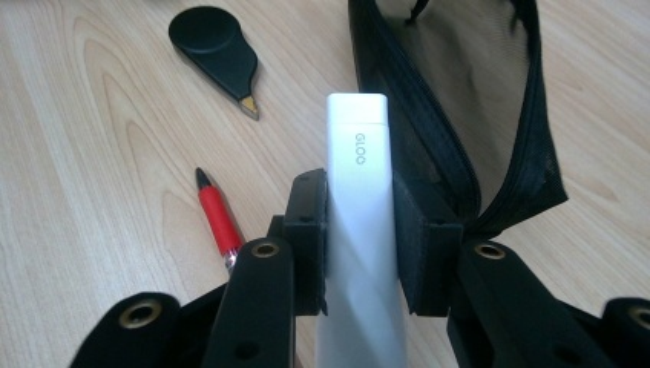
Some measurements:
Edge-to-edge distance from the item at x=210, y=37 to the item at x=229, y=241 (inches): 1.9 in
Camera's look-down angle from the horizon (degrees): 62 deg
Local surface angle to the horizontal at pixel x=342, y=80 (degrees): 0 deg
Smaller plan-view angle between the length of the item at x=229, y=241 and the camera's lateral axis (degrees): 61 deg
